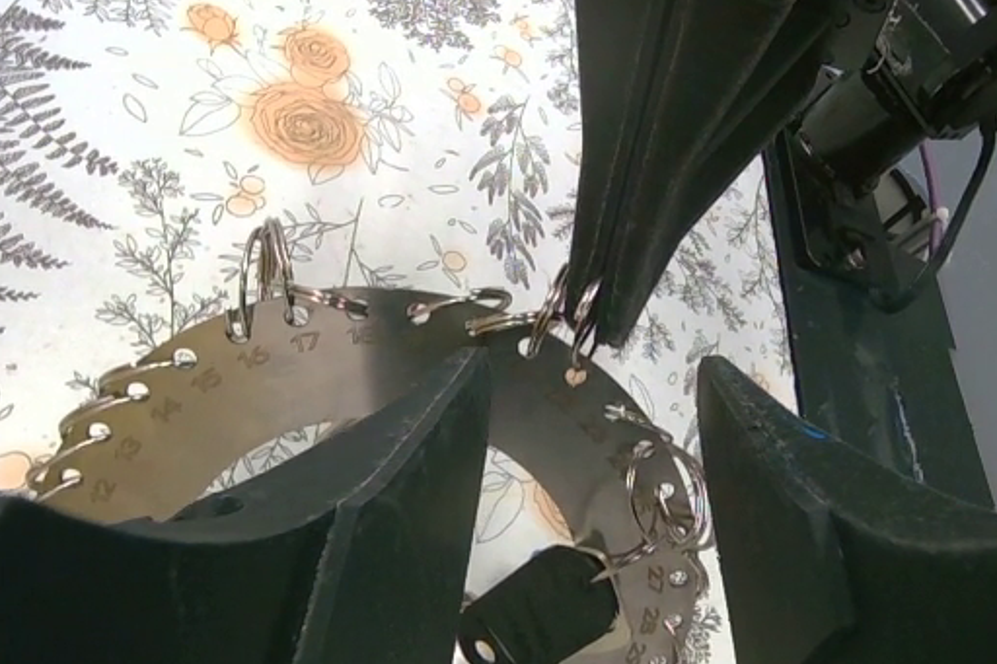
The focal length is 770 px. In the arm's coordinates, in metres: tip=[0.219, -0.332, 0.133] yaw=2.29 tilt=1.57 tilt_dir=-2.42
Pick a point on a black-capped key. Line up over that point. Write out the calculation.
Black-capped key: pixel (550, 606)
Where the gripper would land: (571, 389)
Gap right in the picture ≈ 0.012 m (as if seen from straight overhead; perspective puts the point's pixel left of the landing spot)
Gap up in the picture ≈ -0.033 m
Picture right, in the arm's axes = (cos(yaw), sin(yaw)) = (cos(2.29), sin(2.29)) = (-0.659, 0.752)
Picture up, in the arm's axes = (-sin(yaw), cos(yaw)) = (-0.752, -0.659)
Move = gap right * picture right + gap up * picture up = 0.012 * (-0.659, 0.752) + (-0.033) * (-0.752, -0.659) = (0.017, 0.031) m
Target = tip + move = (0.219, -0.332) + (0.017, 0.031) = (0.236, -0.301) m
Distance to move = sqrt(0.017^2 + 0.031^2) = 0.035 m
Lined up before the move (within 0.02 m)? 0.035 >= 0.02, so no
